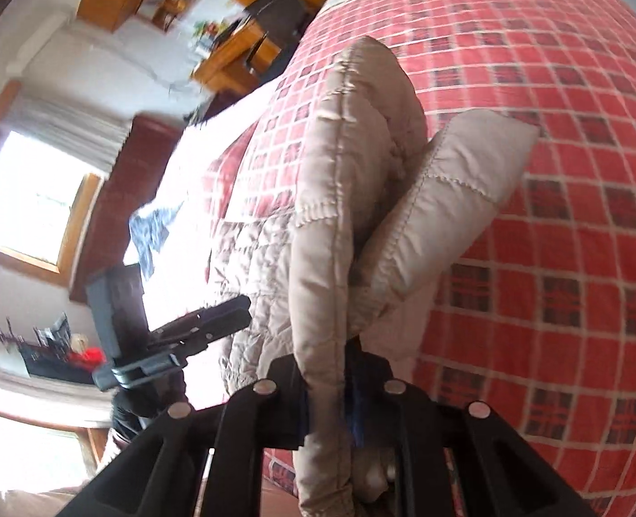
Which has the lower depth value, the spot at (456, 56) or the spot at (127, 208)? The spot at (456, 56).
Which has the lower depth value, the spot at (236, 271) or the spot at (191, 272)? The spot at (236, 271).
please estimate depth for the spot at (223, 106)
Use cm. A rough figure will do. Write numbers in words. Two hundred thirty-seven centimetres.
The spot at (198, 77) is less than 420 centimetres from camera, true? Yes.
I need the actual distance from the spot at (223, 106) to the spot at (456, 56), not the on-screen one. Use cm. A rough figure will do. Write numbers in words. Two hundred sixty-three centimetres.
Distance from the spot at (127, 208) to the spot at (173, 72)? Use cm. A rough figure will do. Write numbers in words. One hundred fifty-nine centimetres.
